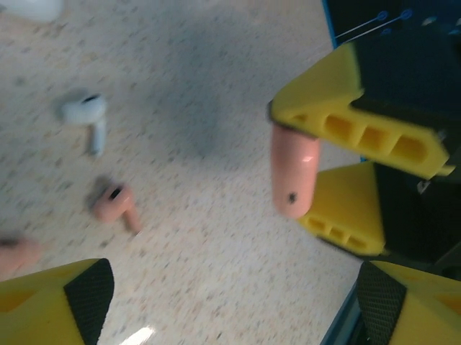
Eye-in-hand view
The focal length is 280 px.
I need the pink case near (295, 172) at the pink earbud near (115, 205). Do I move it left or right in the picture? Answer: left
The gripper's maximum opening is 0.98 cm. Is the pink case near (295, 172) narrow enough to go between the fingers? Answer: Nope.
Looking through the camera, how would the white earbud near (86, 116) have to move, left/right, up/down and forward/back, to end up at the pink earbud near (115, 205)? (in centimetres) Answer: right: 1.4, down: 4.6, forward: 0.3
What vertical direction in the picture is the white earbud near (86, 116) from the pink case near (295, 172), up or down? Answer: up
